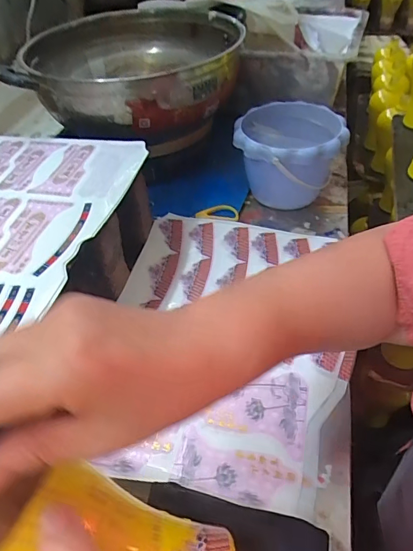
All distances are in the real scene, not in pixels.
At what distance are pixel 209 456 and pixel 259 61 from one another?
0.694 meters

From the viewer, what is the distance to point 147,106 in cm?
53.5

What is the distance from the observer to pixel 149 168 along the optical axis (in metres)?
0.670

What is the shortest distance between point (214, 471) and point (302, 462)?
0.260ft

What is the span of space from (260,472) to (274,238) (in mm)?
324

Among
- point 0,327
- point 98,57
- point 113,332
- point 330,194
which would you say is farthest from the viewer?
point 98,57

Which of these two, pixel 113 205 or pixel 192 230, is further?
pixel 192 230

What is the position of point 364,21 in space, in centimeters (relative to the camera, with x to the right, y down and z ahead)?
(37.7, -60.7, 100.8)

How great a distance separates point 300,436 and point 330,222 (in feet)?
1.119

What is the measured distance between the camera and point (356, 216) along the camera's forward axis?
1.236m

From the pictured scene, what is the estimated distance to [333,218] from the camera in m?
0.636

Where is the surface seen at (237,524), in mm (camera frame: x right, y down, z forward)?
(23, 180, 306)

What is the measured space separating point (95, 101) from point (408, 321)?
0.447 m

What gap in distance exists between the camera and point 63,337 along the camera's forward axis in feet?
0.583

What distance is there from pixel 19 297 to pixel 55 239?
7.2 cm

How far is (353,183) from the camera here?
99.8 centimetres

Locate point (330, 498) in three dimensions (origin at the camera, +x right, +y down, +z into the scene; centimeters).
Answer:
(10.6, 18.9, 36.0)

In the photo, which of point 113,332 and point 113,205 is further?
point 113,205

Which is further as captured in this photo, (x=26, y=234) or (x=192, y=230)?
(x=192, y=230)

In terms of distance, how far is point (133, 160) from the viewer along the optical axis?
1.669ft

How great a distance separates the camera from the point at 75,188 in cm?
46.9

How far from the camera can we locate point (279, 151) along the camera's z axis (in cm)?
55.2

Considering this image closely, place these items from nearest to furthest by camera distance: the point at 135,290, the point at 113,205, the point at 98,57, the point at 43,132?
the point at 113,205
the point at 135,290
the point at 43,132
the point at 98,57
